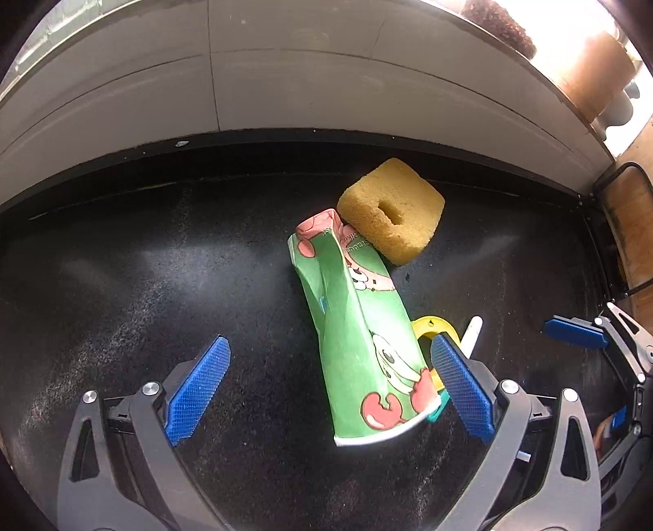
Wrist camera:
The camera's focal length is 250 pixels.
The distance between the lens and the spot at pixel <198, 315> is 16 cm.
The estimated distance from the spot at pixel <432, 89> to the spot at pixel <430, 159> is 8 cm.
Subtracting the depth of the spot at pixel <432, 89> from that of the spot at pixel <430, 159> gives 6 cm.
